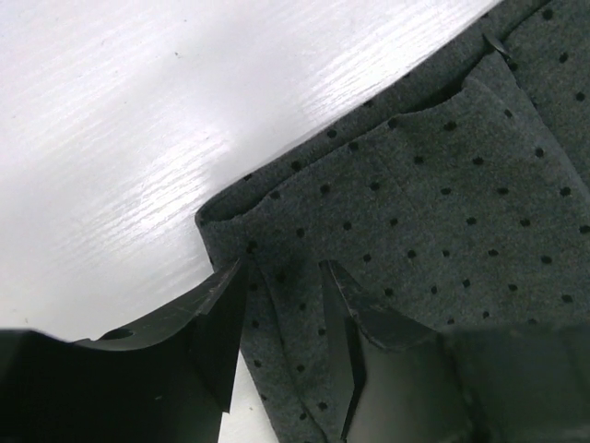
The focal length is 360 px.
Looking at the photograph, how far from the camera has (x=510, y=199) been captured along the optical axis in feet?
0.490

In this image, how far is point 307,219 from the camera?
0.489 ft

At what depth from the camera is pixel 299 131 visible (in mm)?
155

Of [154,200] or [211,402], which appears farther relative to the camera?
[154,200]

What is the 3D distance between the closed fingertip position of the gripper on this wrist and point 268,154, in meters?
0.048

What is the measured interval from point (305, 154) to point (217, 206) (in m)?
0.043

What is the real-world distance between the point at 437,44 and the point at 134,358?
16.3cm

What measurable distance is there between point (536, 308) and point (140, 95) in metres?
0.198

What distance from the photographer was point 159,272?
0.163 meters

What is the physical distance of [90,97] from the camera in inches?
5.65

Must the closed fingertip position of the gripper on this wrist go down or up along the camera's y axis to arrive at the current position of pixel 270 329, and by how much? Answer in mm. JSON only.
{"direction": "down", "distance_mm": 30}

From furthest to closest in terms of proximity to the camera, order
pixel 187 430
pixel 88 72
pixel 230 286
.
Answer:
pixel 88 72, pixel 230 286, pixel 187 430

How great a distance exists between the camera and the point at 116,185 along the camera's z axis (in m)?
0.152

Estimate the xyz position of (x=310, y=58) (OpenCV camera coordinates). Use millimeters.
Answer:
(6, -70, 149)

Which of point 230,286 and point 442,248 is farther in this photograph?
point 442,248

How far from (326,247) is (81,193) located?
0.107 m

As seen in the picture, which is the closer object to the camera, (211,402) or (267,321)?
(211,402)

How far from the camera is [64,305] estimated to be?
16.1 cm

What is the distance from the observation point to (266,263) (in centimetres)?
15.3

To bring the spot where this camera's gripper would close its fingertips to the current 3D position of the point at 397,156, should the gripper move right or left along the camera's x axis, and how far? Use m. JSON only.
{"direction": "right", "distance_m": 0.047}

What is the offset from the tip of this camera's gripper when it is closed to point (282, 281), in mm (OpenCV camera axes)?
(0, 8, 6)

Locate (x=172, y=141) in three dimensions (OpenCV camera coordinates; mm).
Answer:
(-52, -35, 151)

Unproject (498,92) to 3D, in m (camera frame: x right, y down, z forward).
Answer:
(0.082, -0.054, 0.143)

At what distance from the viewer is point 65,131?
0.145 m

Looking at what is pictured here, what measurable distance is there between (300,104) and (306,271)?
0.235ft

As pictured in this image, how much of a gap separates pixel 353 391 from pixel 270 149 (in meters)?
0.110

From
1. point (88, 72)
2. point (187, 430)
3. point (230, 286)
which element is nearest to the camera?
point (187, 430)
